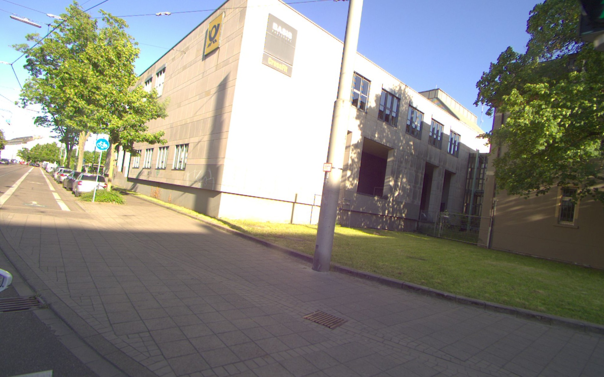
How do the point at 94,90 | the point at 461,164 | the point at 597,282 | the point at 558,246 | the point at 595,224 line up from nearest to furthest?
the point at 597,282 < the point at 94,90 < the point at 595,224 < the point at 558,246 < the point at 461,164

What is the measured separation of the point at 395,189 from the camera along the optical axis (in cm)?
2539

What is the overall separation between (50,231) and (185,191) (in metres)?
12.0

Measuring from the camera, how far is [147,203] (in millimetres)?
20203

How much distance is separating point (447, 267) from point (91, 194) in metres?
16.9

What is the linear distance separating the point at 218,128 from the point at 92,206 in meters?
6.93

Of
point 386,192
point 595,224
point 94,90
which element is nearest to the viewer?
point 94,90

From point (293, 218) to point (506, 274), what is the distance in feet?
37.7

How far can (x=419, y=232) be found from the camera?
27959mm

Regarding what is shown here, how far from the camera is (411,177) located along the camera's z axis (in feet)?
88.1

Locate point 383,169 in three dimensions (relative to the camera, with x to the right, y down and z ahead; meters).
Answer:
(8.04, -2.62, 31.24)

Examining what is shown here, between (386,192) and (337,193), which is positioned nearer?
(337,193)

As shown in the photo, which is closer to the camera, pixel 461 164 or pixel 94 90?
pixel 94 90

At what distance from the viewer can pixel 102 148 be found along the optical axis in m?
15.7

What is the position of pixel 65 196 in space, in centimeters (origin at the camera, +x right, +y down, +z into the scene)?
(-1517, -5, 1977)

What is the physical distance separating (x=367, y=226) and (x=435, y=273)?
15.2 m

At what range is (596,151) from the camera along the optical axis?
10.8 meters

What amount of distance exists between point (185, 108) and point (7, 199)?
10817mm

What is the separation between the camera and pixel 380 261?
9.19 m

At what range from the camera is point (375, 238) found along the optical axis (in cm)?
1567

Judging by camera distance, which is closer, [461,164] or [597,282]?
[597,282]

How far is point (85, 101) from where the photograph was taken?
15.9 meters

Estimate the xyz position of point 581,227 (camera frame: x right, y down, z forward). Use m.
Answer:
(15.68, 1.66, 17.52)
